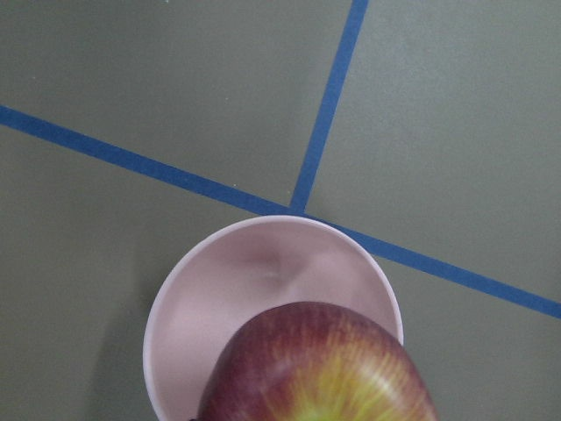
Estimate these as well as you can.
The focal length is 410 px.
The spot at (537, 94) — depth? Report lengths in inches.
about 10.9 in
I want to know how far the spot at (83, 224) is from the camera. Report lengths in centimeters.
about 23.1 cm
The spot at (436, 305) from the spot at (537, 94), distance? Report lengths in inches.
about 6.3 in
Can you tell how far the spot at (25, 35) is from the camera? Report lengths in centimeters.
about 22.8 cm
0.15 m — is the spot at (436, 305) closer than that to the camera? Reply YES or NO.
NO
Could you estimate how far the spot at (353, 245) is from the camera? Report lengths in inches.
about 8.2 in
